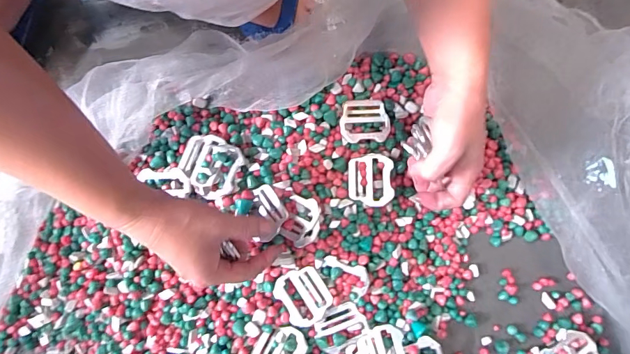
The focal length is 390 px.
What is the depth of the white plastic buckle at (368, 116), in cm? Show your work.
Endpoints: (339, 122), (390, 122)
Actual size ≈ 5.7 cm
Size in the image = 390 - 339 = 51 px
Depth = focal length · actual size / size in the image = 390 · 5.7 / 51 = 43.6 cm
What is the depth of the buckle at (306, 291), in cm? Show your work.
Endpoints: (289, 271), (319, 321)
Actual size ≈ 6.1 cm
Size in the image = √((319 - 289)² + (321 - 271)²) = 58 px
Depth = focal length · actual size / size in the image = 390 · 6.1 / 58 = 41.0 cm
